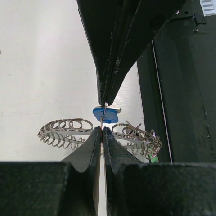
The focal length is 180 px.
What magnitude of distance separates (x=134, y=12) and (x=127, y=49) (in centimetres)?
2.1

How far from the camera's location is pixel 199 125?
285mm

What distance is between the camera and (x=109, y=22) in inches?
3.39

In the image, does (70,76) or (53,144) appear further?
(70,76)

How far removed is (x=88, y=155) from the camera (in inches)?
3.41

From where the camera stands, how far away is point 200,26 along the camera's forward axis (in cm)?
33.4

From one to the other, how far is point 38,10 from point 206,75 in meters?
0.38

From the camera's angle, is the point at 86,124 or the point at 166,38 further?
the point at 166,38

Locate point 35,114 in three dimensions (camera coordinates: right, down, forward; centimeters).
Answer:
(-13.5, 1.3, 32.7)

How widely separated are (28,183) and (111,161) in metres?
0.05

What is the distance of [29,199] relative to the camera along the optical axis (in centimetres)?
2.9

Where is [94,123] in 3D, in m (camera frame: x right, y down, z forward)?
(-0.024, 0.027, 0.309)

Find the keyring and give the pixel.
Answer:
(65, 128)

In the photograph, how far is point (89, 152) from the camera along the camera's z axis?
0.09m

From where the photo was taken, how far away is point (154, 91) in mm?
316

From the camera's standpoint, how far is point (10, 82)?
35.4 centimetres

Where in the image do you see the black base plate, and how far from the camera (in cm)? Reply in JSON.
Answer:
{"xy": [193, 112], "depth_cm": 29.2}

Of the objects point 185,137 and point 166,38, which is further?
point 166,38

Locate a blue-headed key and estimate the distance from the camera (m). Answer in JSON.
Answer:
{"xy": [107, 114], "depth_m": 0.164}

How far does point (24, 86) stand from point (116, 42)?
304mm

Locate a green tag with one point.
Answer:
(152, 157)
